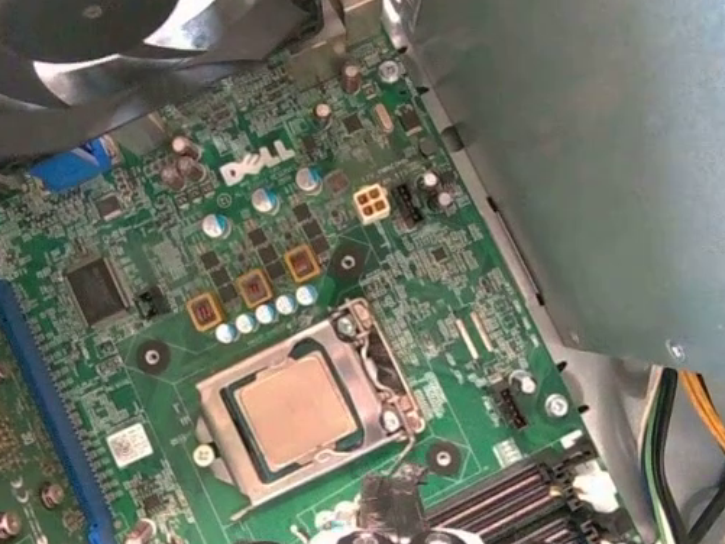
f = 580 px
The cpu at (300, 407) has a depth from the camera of 19 cm.
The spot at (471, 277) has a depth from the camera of 20 cm.
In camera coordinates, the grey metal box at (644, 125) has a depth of 11 cm.
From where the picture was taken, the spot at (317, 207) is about 20 cm away.
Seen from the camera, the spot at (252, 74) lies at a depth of 21 cm.
